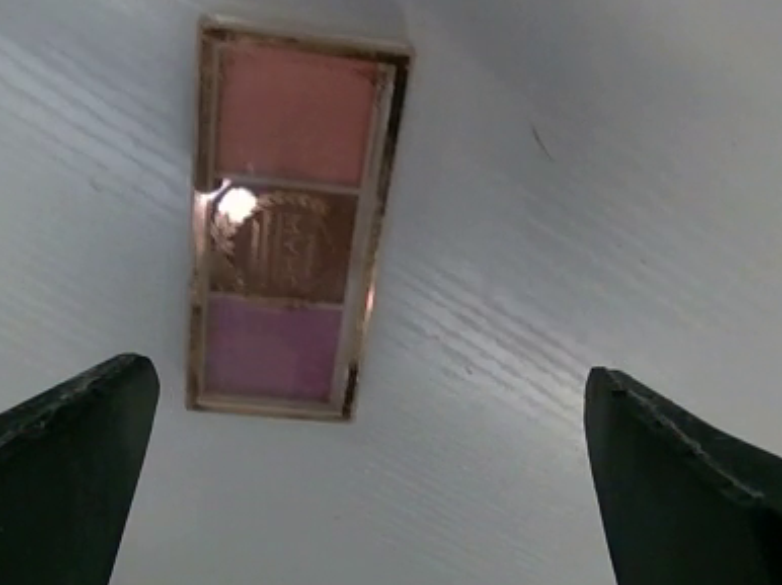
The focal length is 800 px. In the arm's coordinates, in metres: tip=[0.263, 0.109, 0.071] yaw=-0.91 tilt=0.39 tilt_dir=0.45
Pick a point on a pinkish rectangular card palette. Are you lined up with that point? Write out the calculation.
Pinkish rectangular card palette: at (300, 112)
Going straight down, the gripper lands at: (354, 251)
Gap right in the picture: about -0.011 m
Gap up in the picture: about 0.036 m
Picture right, in the arm's axes = (cos(yaw), sin(yaw)) = (cos(-0.91), sin(-0.91)) = (0.614, -0.790)
Picture up, in the arm's axes = (-sin(yaw), cos(yaw)) = (0.790, 0.614)
Move = gap right * picture right + gap up * picture up = -0.011 * (0.614, -0.790) + 0.036 * (0.790, 0.614) = (0.022, 0.031) m
New position = tip + move = (0.263, 0.109) + (0.022, 0.031) = (0.285, 0.140) m
Length of the move = sqrt(0.022^2 + 0.031^2) = 0.038 m
Lined up (within 0.02 m)? 0.038 >= 0.02, so no
